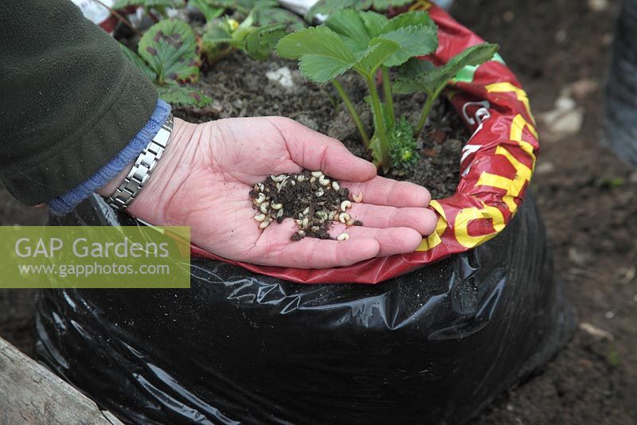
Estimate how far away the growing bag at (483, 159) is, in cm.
80.0
